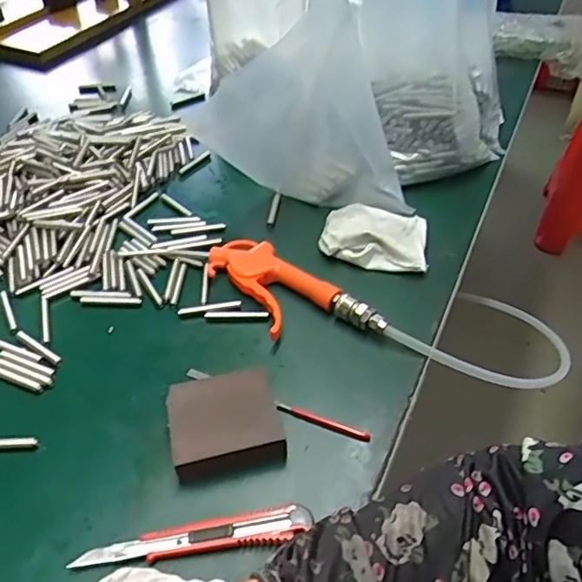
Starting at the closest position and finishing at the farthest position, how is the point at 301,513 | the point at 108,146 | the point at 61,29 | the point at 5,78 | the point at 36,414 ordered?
the point at 301,513 → the point at 36,414 → the point at 108,146 → the point at 5,78 → the point at 61,29

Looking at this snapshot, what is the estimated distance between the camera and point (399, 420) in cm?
44.8

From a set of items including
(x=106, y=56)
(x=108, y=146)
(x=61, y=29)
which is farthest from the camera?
(x=106, y=56)

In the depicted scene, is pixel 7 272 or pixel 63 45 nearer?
pixel 7 272

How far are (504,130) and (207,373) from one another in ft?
1.87

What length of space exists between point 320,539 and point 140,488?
0.472 ft

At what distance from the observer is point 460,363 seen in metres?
0.49

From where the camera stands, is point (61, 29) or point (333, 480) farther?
point (61, 29)

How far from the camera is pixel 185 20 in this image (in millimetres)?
1233

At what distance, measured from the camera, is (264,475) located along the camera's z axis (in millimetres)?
419

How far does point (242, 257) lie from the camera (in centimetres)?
56.7

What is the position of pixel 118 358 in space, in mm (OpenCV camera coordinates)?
(-150, 58, 494)

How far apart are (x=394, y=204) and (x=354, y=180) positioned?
0.178 ft

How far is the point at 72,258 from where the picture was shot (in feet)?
1.94

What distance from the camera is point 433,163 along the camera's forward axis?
67.2cm

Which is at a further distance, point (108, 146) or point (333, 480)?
point (108, 146)

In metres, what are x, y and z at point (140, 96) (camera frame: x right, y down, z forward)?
(-0.354, -0.456, 1.338)

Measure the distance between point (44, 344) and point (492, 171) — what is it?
572 mm

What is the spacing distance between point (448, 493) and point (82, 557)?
23.6 centimetres

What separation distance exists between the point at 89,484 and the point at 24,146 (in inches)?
19.42

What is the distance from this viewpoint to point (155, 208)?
2.240 ft

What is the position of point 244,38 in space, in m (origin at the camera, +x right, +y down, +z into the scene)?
(-0.065, -0.356, 0.802)

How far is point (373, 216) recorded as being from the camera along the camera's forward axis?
0.61m
